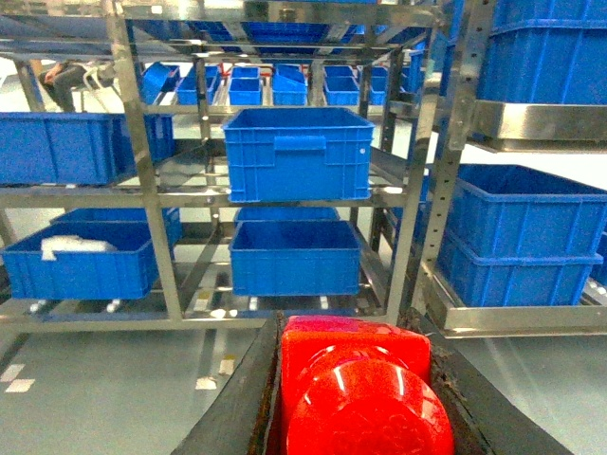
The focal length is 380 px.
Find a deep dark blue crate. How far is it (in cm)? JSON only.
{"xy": [123, 274], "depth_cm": 119.1}
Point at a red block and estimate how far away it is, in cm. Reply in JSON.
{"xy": [358, 395], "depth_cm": 6.5}
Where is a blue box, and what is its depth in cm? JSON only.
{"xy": [306, 154], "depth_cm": 81.2}
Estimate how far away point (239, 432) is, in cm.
6.1
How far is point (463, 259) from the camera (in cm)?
109.0
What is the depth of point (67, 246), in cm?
116.4
